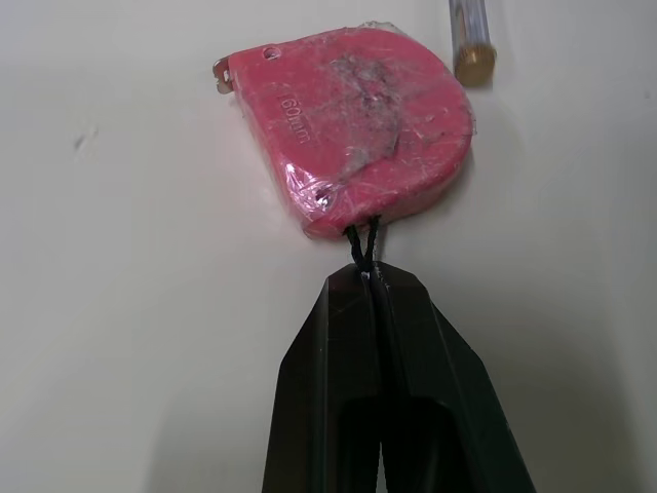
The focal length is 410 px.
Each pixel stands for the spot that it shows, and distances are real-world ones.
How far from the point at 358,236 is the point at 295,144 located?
27 mm

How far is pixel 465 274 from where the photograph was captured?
0.332 ft

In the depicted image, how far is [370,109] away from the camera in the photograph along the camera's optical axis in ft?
0.332

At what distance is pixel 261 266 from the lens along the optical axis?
0.321 ft

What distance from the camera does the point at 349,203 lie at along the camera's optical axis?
0.093 m

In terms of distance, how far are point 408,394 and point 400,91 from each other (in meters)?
0.077

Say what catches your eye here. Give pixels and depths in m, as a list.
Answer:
- pink tape measure (353,127): 0.099 m

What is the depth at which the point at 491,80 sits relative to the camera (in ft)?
0.420

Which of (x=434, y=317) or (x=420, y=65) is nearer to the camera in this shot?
(x=434, y=317)

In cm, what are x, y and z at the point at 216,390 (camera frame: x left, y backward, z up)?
(2.5, -8.8, -3.2)

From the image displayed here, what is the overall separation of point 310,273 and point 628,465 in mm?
83

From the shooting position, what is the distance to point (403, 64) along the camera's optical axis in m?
0.108

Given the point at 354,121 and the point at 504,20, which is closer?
the point at 354,121

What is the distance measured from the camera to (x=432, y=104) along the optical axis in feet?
0.340

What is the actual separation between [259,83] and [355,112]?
0.027m

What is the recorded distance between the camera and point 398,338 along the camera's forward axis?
0.067 meters

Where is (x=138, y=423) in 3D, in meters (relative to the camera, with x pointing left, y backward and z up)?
(0.041, -0.085, -0.038)
